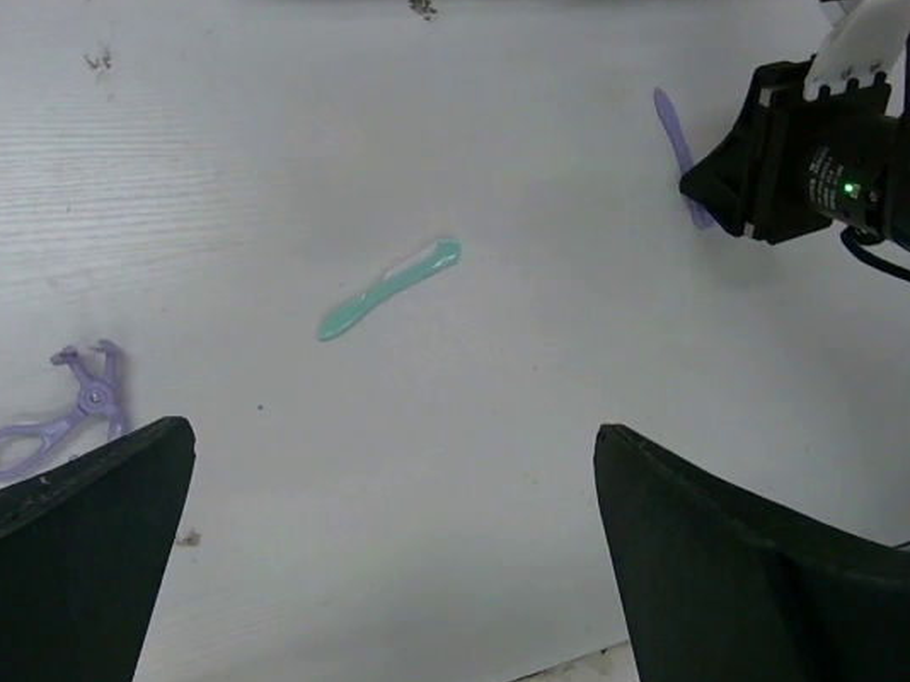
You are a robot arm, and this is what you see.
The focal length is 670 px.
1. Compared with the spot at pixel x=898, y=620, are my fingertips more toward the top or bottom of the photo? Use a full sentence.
The fingertips are nearer the top of the photo than the spot at pixel x=898, y=620.
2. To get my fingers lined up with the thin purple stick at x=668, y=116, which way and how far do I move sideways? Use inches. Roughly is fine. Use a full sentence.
In the left-right direction, the thin purple stick at x=668, y=116 is displaced from the claw by 7 in right.
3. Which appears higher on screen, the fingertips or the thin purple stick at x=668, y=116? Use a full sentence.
In the shot, the thin purple stick at x=668, y=116 appears higher than the fingertips.
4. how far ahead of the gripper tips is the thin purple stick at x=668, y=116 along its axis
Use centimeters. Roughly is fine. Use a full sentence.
Counting only the direction the gripper points, the thin purple stick at x=668, y=116 is ahead of the jaw tips by 35 cm.
